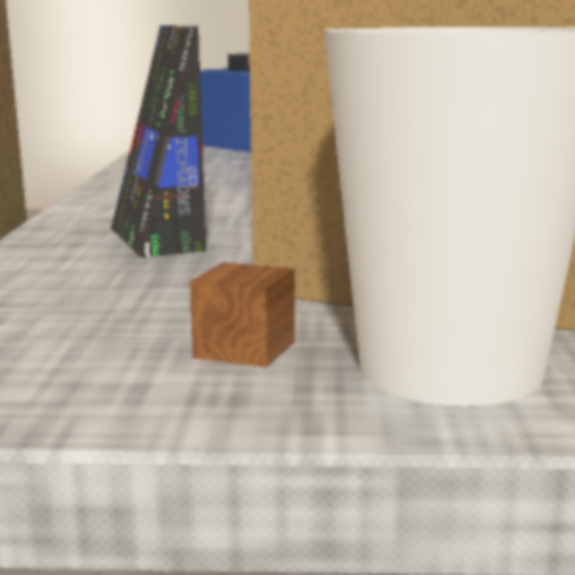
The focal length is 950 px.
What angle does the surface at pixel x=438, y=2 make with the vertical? 0 deg
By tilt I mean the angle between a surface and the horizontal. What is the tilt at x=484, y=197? 83 deg
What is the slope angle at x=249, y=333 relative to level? 90 deg
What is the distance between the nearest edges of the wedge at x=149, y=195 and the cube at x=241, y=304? 9.9 cm
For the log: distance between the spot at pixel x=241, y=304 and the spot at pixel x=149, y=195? 13.4 cm
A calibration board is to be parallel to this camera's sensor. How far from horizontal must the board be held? 74 deg
